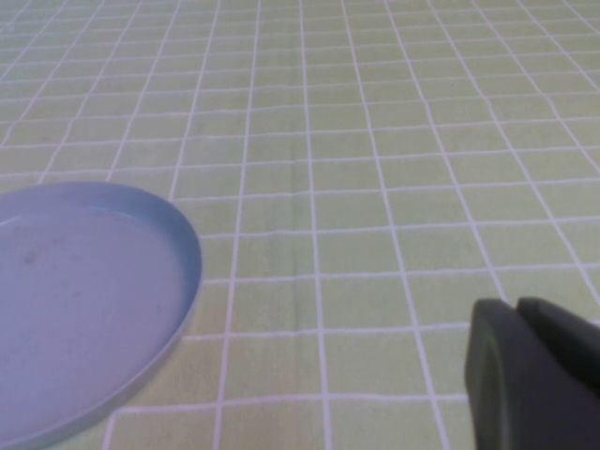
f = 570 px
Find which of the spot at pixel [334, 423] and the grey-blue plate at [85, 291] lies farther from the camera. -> the grey-blue plate at [85, 291]
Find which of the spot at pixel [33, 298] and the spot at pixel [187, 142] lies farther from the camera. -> the spot at pixel [187, 142]
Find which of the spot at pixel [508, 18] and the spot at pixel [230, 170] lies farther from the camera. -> the spot at pixel [508, 18]
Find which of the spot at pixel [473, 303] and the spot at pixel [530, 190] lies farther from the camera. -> the spot at pixel [530, 190]
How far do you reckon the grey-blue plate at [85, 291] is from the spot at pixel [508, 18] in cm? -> around 50 cm
